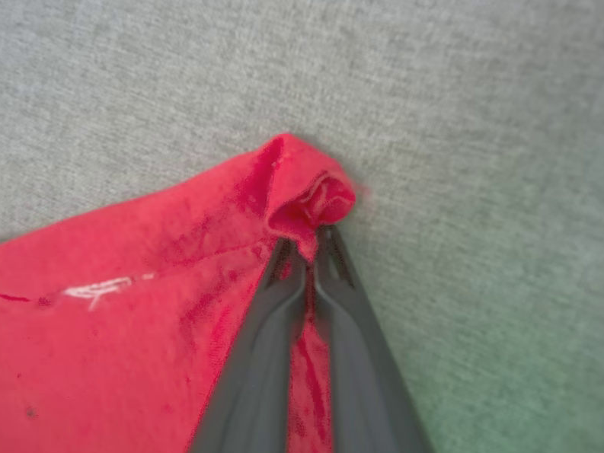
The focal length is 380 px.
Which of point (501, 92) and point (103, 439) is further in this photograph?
point (103, 439)

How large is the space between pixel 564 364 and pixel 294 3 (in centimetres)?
10.6

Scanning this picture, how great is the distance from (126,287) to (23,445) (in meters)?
0.071

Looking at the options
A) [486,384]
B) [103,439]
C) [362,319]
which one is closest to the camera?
[362,319]

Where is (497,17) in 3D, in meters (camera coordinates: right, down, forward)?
(0.043, -0.046, 0.078)

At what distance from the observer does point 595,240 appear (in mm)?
80

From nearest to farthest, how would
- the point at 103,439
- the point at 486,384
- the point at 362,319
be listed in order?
the point at 362,319 < the point at 486,384 < the point at 103,439

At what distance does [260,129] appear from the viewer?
92 millimetres

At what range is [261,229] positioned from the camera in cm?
9.4

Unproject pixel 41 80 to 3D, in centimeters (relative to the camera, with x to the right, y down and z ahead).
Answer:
(-7.4, -4.2, 10.3)

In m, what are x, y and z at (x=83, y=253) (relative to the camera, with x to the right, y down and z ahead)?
(-0.061, 0.008, 0.104)

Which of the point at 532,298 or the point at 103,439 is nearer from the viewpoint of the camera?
the point at 532,298

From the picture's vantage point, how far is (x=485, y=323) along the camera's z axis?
88mm

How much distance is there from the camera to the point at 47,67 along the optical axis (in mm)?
102

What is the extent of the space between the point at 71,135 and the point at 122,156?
0.018 m

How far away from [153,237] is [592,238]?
104 millimetres

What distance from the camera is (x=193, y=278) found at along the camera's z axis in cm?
9.8

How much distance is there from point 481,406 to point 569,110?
0.072m

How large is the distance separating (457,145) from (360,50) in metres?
0.031

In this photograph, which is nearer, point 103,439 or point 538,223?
point 538,223

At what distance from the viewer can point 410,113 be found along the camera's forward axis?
8.4 cm

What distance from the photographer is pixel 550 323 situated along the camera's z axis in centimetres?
8.5

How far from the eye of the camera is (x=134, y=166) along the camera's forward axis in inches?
3.96
